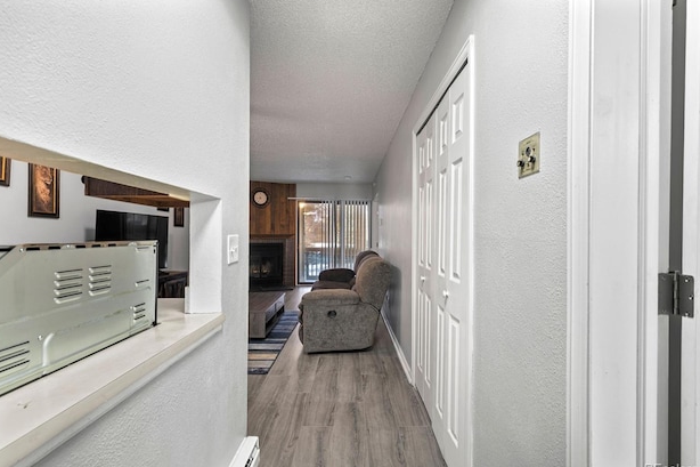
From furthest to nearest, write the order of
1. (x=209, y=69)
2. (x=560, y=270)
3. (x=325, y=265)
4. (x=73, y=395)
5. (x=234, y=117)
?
(x=325, y=265) → (x=234, y=117) → (x=209, y=69) → (x=560, y=270) → (x=73, y=395)

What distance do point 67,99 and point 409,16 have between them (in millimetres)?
1745

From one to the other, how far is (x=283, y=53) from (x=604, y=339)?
7.55 feet

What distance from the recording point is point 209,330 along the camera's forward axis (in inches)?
48.1

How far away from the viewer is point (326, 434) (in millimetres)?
2030

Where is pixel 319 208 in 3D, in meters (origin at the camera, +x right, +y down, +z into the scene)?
(-0.74, -0.61, 8.05)

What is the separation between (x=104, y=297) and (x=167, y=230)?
459 centimetres

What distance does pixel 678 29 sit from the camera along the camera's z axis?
28.2 inches

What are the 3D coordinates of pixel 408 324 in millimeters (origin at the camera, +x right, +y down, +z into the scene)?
(533, 825, 2945)

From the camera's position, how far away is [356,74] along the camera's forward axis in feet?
8.15

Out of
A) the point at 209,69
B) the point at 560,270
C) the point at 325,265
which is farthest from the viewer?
the point at 325,265

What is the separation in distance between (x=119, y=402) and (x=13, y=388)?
194 mm

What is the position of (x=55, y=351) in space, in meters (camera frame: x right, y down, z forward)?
(-0.63, 0.25, 0.71)

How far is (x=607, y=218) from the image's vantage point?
735 millimetres

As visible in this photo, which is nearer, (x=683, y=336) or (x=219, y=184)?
(x=683, y=336)

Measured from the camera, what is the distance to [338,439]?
1988mm

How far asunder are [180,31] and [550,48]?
3.54 feet

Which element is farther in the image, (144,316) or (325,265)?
(325,265)

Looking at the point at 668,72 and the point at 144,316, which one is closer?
the point at 668,72

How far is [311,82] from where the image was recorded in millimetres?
2622

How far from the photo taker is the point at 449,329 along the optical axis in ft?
5.68

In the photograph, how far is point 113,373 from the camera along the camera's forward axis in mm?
726

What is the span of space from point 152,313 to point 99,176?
1.68ft
